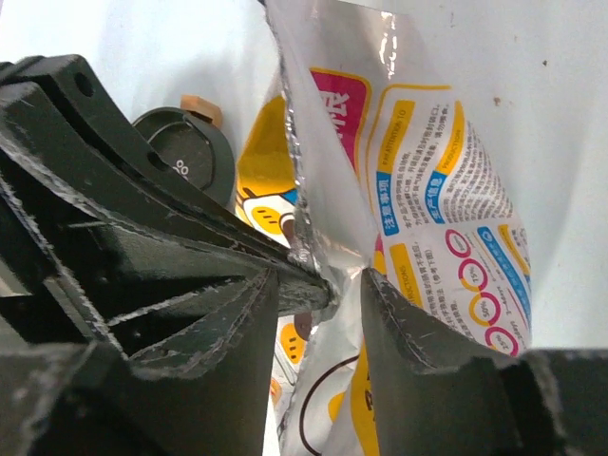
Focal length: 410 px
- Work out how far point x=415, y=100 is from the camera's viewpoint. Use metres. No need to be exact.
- 0.18 meters.
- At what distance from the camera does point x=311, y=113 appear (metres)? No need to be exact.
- 0.14 meters.
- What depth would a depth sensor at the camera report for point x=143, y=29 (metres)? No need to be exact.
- 0.50 meters.
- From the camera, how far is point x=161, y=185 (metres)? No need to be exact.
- 0.14 meters.
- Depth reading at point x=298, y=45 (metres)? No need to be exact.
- 0.15 meters.
